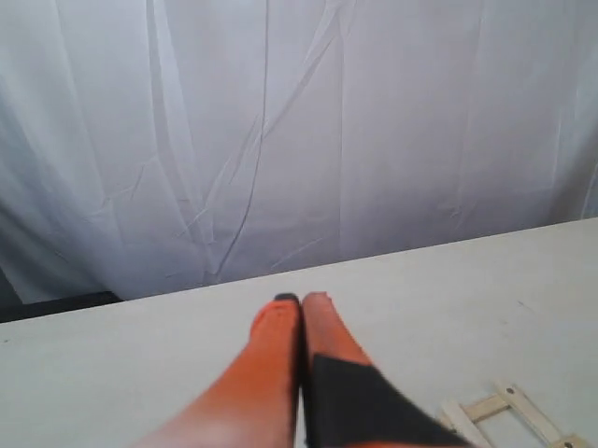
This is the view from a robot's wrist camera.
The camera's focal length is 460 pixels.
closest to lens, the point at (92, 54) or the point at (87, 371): the point at (87, 371)
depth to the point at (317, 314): 102 mm
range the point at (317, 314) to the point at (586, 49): 938 mm
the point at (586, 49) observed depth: 829 mm
